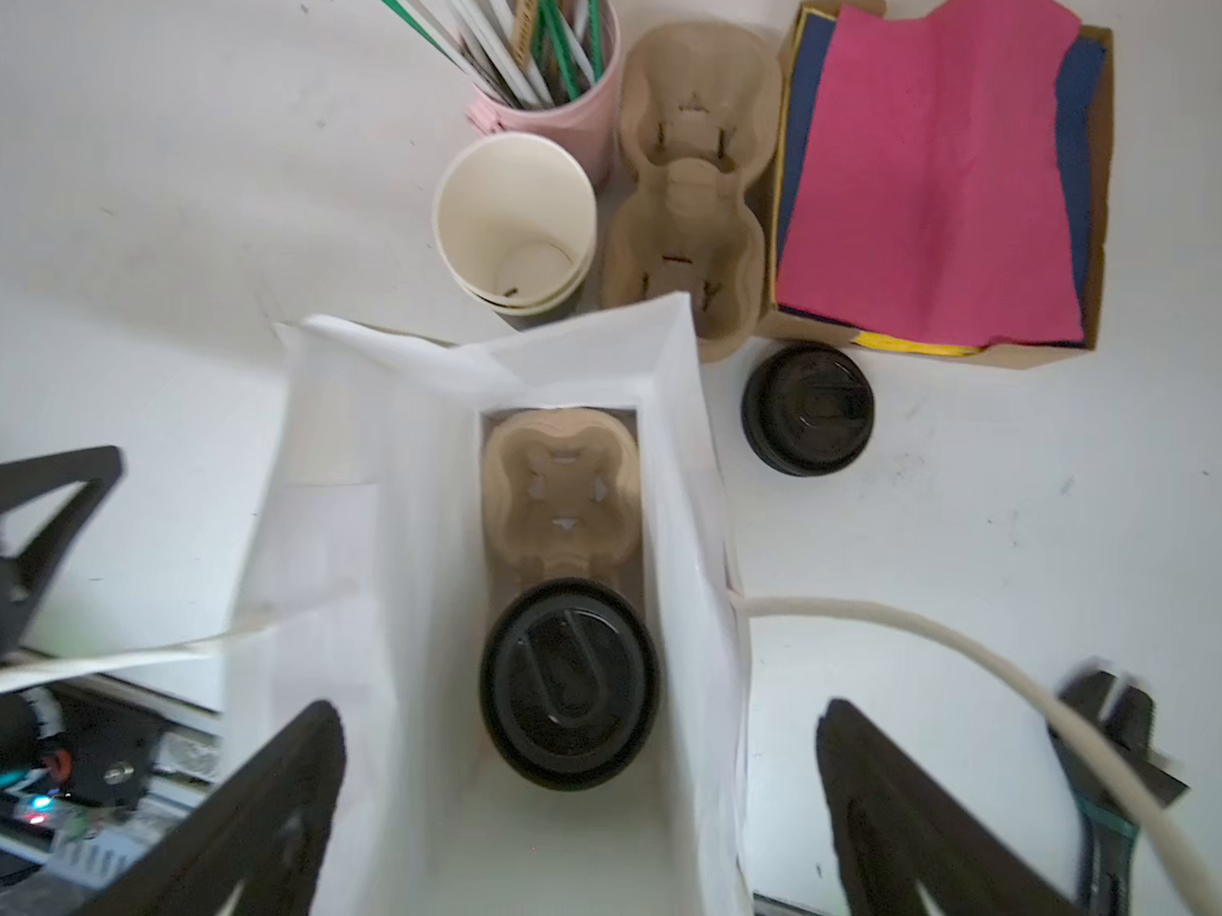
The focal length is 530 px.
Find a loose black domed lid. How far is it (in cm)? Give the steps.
Position in the image: (807, 410)
Edges: (807, 340), (807, 476)
Size in pixels = 476 - 340 = 136 px
Physical size ≈ 8.9 cm
Distance from the camera = focal length × physical size / size in pixels = 530 × 8.9 / 136 = 34.7 cm
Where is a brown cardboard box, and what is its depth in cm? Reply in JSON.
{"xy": [1098, 209], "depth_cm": 34.3}
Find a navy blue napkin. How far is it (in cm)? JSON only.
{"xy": [802, 127], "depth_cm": 36.2}
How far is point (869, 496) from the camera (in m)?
0.39
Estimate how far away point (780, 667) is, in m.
0.38
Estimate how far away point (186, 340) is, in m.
0.42
